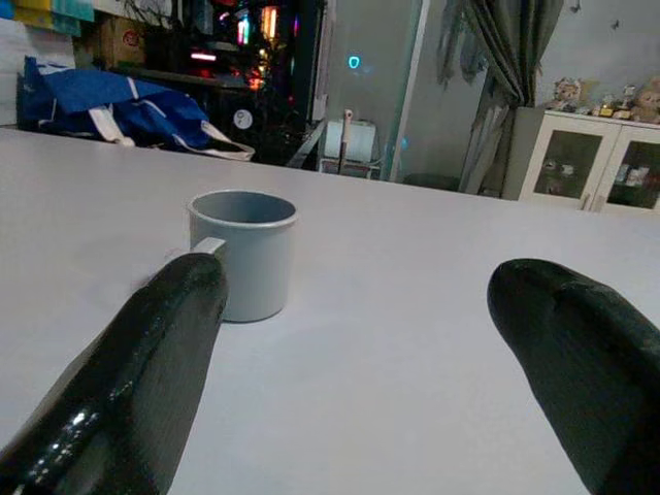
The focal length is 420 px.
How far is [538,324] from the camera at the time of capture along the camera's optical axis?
84mm

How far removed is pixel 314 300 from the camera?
35.8 centimetres

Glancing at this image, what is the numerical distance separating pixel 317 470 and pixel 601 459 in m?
0.16

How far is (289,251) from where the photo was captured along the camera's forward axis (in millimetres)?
320

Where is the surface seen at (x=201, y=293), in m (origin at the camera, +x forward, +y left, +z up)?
(0.084, 0.025, -0.010)

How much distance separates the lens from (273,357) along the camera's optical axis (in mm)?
282

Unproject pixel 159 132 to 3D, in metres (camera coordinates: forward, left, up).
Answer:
(0.913, 0.369, 0.243)

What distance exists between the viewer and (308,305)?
0.35m

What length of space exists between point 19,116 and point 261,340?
38.42 inches

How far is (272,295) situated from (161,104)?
30.52 inches

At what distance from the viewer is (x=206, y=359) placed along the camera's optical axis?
9.2cm

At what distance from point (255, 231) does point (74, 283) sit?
16.5cm

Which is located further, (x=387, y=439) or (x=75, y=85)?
(x=75, y=85)

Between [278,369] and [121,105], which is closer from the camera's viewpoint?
[278,369]

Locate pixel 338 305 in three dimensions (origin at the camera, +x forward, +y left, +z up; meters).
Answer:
(0.355, -0.008, -0.052)

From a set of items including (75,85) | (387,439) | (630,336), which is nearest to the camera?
(630,336)

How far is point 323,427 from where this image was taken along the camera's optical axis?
231mm

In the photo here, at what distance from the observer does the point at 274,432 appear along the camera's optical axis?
22.4 centimetres

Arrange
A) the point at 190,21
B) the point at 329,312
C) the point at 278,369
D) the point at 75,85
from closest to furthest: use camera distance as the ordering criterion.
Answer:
the point at 278,369 < the point at 329,312 < the point at 75,85 < the point at 190,21

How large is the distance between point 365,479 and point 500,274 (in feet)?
0.50

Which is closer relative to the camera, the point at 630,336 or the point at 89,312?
the point at 630,336

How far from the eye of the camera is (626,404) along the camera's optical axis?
0.208ft

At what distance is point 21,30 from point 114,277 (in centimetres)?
91.0
